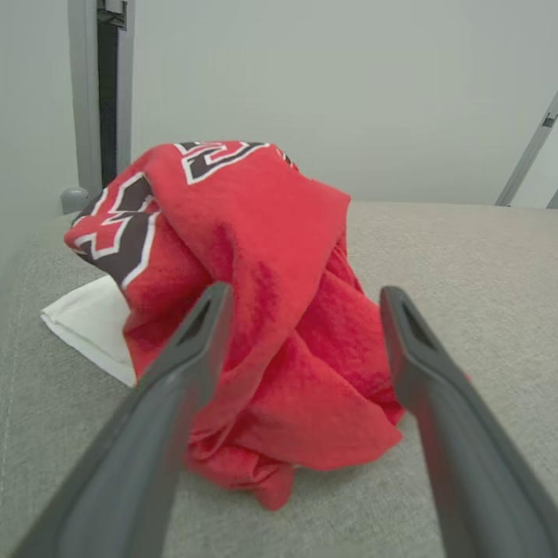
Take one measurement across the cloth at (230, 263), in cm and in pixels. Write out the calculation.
Real span ≈ 15.1 cm
Endpoints: (168, 144), (338, 467)
Apparent span = sqrt((338 - 168)^2 + (467 - 144)^2) = 365 px
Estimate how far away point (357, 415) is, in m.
0.140
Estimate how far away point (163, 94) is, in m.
0.549
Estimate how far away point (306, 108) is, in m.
0.671
